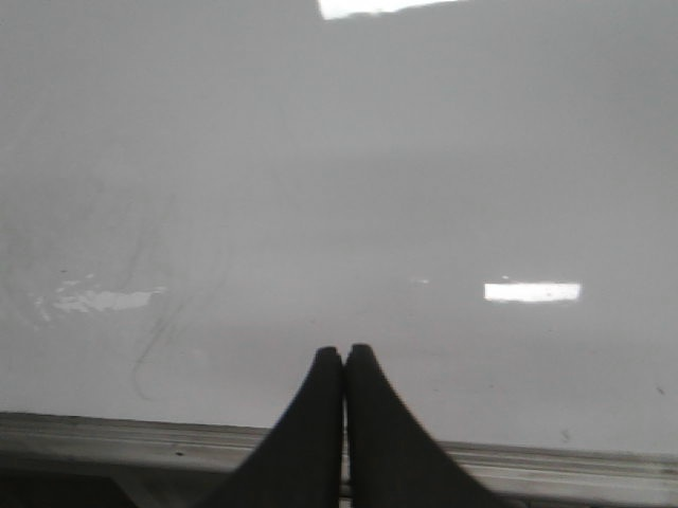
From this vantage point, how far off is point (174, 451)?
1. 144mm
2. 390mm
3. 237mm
3
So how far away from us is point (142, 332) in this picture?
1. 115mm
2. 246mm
2
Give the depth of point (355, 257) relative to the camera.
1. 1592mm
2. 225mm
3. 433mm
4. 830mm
2
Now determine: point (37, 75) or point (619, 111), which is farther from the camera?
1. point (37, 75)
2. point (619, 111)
1
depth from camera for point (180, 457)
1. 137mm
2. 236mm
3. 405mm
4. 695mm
2
